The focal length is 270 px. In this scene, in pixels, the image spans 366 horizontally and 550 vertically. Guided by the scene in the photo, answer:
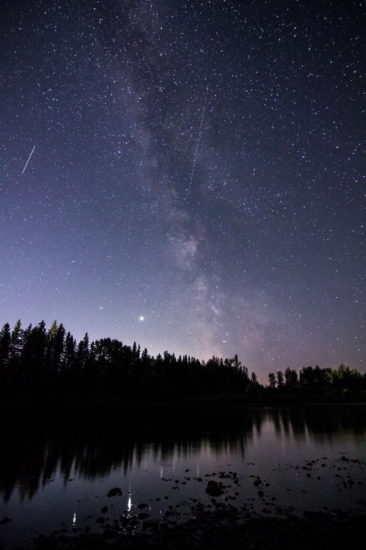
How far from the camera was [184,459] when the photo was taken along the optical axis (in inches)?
836

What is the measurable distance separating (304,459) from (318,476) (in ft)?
19.1

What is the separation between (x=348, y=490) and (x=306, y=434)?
76.6ft

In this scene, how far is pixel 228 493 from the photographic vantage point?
13.5 meters

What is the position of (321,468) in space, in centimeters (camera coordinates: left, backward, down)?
(-975, -1891, 1365)

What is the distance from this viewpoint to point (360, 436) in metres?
33.1

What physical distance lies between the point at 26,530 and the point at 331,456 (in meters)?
23.2

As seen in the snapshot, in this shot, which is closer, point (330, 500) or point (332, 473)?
point (330, 500)

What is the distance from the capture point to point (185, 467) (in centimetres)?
1897

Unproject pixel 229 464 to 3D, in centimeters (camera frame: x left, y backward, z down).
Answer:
(-341, -1962, 1389)

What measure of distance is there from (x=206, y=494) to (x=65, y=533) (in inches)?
272

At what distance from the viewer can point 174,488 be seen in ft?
47.3

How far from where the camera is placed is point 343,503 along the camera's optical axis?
497 inches

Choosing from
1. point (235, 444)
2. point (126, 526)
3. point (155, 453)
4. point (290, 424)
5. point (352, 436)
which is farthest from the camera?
point (290, 424)

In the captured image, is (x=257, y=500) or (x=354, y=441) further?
(x=354, y=441)

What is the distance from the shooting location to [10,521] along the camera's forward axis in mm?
10289

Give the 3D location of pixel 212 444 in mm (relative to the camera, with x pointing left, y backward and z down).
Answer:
(-2935, -26797, 16908)

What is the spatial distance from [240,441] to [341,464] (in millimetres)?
11297

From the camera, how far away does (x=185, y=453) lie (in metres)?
22.9

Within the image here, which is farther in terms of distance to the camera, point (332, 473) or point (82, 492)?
point (332, 473)

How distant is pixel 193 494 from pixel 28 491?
827cm

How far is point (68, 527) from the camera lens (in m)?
9.93

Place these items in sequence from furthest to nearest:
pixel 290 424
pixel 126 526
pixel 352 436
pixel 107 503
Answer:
pixel 290 424
pixel 352 436
pixel 107 503
pixel 126 526
